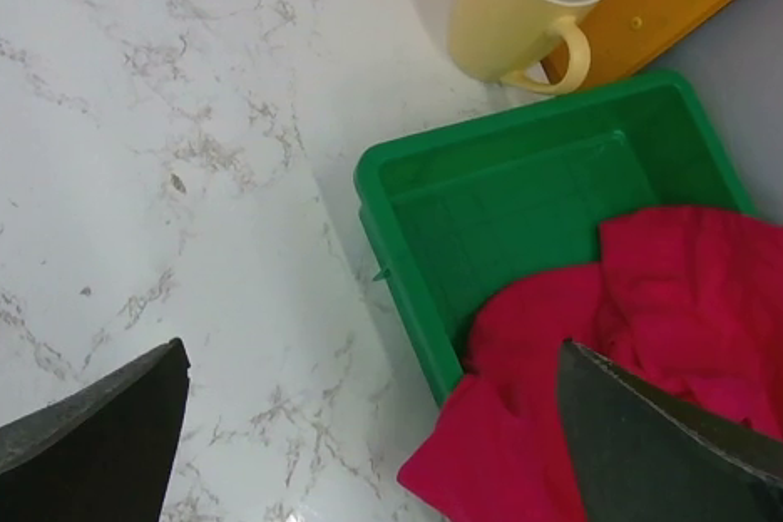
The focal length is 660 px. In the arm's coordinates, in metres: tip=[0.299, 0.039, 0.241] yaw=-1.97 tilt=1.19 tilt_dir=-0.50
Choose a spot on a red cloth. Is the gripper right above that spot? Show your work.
Red cloth: pixel (720, 305)
Spot straight below the gripper: (272, 432)
Gap right in the image ≈ 0.281 m
Gap up in the image ≈ 0.080 m
Image right, in the arm's axes = (cos(yaw), sin(yaw)) = (cos(-1.97), sin(-1.97)) = (-0.389, -0.921)
Image up, in the arm's axes = (-sin(yaw), cos(yaw)) = (0.921, -0.389)
Move = gap right × image right + gap up × image up = 0.281 × (-0.389, -0.921) + 0.080 × (0.921, -0.389) = (-0.036, -0.290) m
Target = tip + move = (0.299, 0.039) + (-0.036, -0.290) = (0.263, -0.251) m
Length of the move = √((-0.036)² + (-0.290)²) = 0.292 m
Lined up (within 0.02 m)? 0.292 ≥ 0.02, so no
